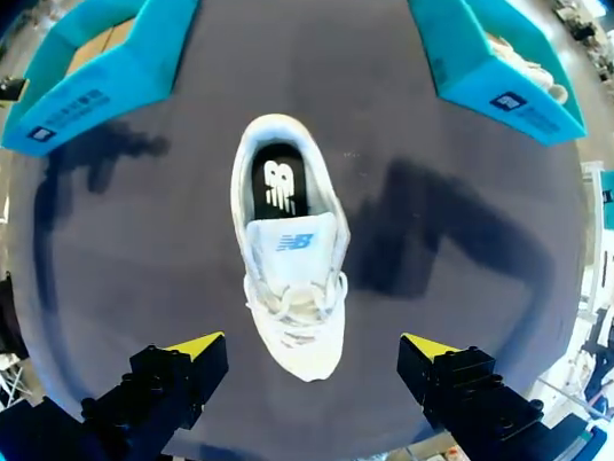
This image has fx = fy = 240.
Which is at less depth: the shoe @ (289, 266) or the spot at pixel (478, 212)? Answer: shoe @ (289, 266)
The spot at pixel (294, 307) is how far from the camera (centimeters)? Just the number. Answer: 20.0
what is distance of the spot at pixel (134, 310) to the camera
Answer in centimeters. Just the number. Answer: 27.3
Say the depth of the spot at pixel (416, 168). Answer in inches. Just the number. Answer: 11.9
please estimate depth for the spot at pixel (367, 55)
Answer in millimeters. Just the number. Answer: 294
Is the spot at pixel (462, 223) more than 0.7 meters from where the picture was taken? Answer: No.
